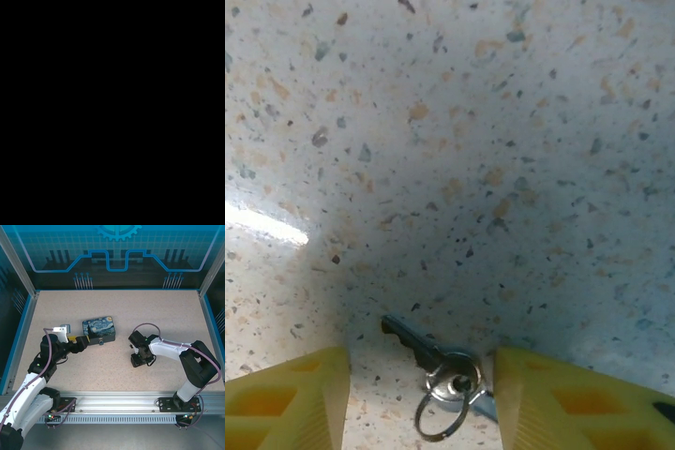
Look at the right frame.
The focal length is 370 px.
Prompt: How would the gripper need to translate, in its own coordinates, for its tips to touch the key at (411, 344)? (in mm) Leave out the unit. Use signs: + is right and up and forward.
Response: [-2, +6, +0]

